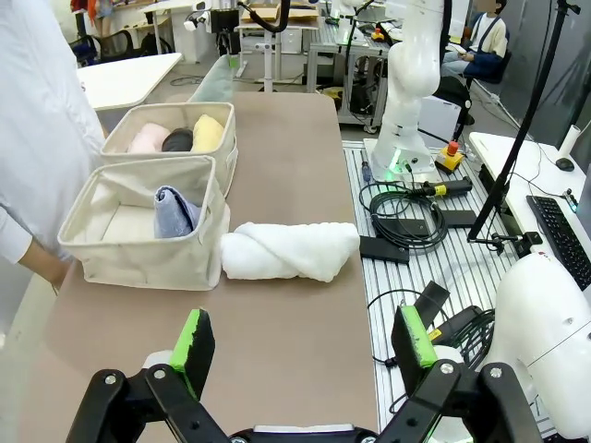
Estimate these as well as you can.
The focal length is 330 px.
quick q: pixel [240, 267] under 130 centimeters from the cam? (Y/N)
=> Y
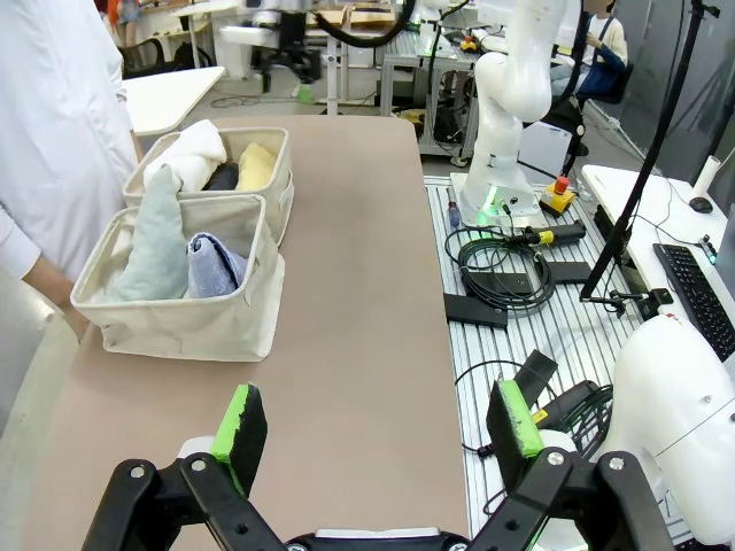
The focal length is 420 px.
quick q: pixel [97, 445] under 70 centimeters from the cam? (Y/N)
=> Y
